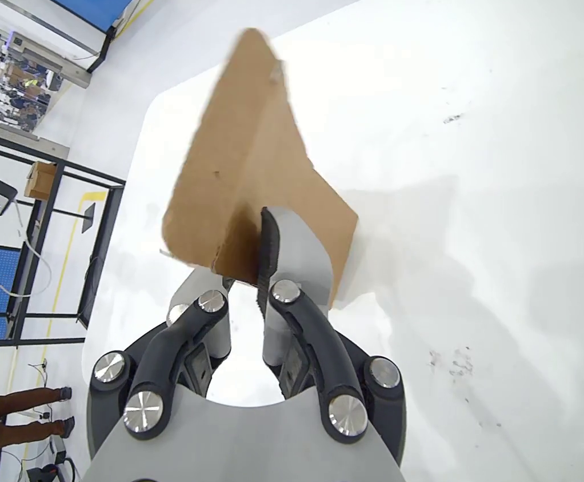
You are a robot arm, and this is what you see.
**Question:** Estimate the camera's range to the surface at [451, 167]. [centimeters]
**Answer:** 19.9 cm

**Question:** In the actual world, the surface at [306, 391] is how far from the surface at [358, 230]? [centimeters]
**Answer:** 17.8 cm

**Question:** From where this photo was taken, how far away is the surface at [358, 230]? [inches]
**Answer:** 9.1 in

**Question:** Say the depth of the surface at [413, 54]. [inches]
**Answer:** 8.9 in

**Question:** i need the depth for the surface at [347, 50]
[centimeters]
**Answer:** 26.6 cm

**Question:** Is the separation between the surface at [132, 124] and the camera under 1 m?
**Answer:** nope

